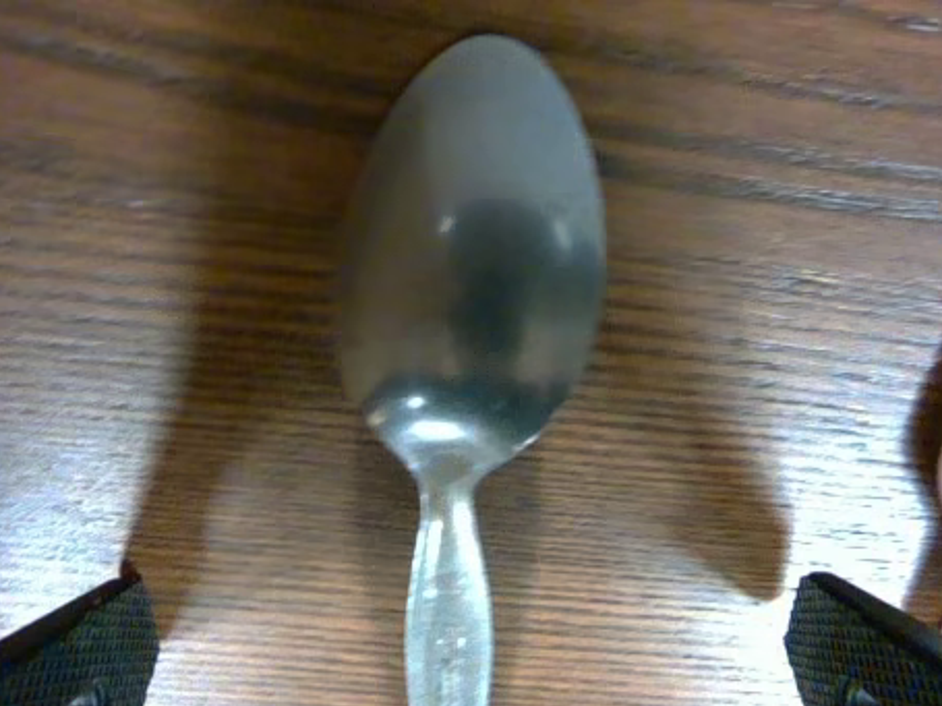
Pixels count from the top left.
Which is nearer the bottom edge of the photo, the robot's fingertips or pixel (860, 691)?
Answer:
Pixel (860, 691).
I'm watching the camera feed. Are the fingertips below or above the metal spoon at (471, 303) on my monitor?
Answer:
Below.
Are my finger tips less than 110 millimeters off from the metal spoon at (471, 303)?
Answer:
Yes.
